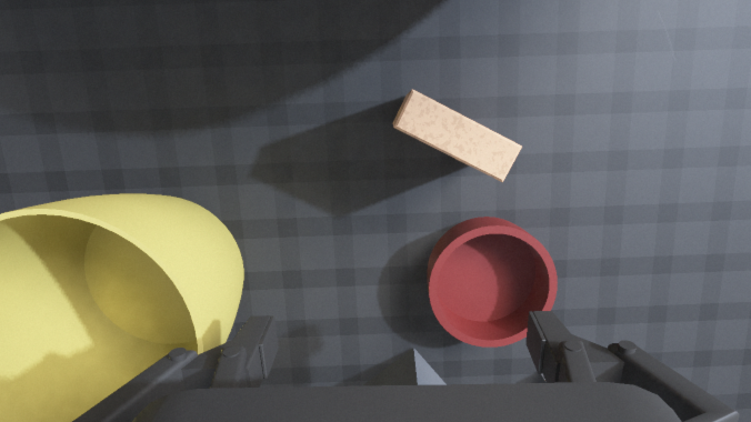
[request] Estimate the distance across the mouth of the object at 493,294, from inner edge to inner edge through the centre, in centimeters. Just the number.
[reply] 5.1
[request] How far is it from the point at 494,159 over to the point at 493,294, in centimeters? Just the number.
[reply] 9.4
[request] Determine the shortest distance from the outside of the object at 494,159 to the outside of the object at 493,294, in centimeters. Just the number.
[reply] 2.5
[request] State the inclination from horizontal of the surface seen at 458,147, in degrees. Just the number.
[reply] 0
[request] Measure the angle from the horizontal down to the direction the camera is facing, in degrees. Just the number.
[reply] 79
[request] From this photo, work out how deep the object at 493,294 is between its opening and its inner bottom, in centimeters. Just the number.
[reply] 2.0
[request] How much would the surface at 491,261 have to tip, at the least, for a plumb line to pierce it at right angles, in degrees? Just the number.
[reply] 0
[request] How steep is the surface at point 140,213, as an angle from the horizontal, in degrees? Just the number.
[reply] 87
